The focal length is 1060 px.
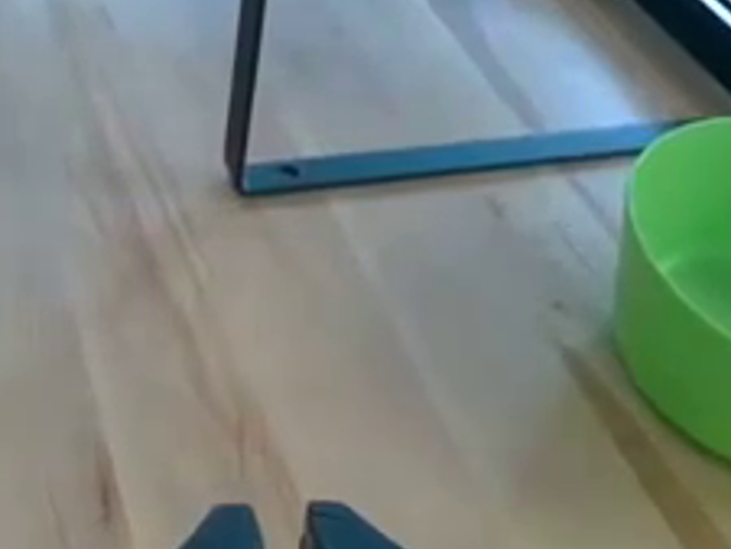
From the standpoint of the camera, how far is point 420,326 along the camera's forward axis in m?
0.321

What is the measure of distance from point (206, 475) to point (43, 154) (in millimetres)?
143

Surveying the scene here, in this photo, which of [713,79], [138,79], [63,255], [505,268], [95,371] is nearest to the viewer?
[95,371]

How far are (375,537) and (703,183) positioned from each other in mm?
277

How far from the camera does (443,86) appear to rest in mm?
424

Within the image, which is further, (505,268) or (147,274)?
(505,268)

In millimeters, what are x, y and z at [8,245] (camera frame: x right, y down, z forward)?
(-110, -9, 313)

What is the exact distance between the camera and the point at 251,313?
31.0 centimetres

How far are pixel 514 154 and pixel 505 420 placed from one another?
12.7cm

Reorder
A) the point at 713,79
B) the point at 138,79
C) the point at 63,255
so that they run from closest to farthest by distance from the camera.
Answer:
the point at 63,255 → the point at 138,79 → the point at 713,79

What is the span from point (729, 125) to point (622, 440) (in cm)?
10.6

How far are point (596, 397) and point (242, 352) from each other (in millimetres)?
101

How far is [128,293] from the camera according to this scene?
30.7cm

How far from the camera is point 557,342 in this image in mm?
327

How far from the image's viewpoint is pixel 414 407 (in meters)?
0.295

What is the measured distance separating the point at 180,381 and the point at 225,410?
0.052 feet

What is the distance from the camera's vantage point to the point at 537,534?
27.1cm

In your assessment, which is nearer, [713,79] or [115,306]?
[115,306]

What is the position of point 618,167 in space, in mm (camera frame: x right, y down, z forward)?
(88, -37, 403)

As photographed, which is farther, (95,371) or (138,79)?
(138,79)

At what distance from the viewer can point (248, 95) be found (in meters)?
0.324

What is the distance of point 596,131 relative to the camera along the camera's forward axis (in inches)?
16.30

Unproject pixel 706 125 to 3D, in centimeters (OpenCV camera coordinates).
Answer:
(9.8, -4.3, 33.9)
